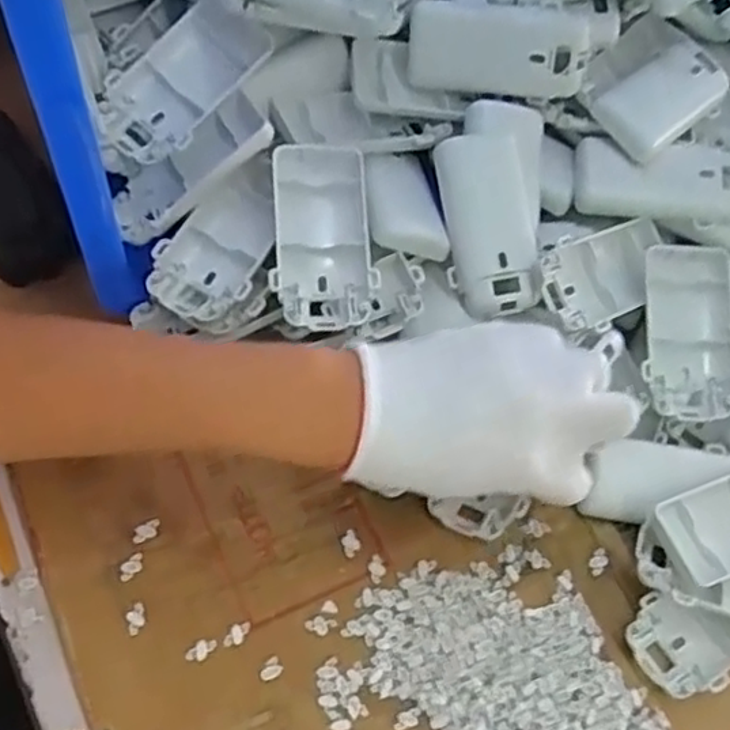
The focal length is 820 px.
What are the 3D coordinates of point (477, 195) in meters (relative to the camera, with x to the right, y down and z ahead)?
(0.059, -0.089, 0.435)

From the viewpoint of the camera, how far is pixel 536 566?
421 millimetres

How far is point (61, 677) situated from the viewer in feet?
1.261

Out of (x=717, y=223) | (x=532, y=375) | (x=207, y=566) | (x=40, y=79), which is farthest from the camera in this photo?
(x=717, y=223)

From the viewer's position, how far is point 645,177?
455 millimetres

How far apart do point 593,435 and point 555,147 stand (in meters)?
0.188

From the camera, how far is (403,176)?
17.80 inches

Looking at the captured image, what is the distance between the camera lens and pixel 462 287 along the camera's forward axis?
433mm

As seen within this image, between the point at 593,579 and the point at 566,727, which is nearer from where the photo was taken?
the point at 566,727

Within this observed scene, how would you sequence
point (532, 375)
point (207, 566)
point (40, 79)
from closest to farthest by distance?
point (40, 79) → point (532, 375) → point (207, 566)

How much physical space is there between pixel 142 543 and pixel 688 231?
0.340m

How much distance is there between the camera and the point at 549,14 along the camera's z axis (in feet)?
1.422

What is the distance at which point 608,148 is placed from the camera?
0.461m

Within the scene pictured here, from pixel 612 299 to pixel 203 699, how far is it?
11.43 inches

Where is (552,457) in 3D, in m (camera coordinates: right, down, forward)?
(0.084, 0.042, 0.366)

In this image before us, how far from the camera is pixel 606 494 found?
1.406ft

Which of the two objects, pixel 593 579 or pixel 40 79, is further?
pixel 593 579

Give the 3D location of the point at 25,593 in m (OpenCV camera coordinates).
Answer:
(-0.165, 0.111, 0.398)

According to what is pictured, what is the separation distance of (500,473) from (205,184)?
20.5 centimetres

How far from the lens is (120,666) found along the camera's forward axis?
1.266 feet

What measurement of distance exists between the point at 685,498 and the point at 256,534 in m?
0.220

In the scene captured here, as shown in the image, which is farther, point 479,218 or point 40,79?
point 479,218

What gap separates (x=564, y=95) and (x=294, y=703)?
0.346 meters
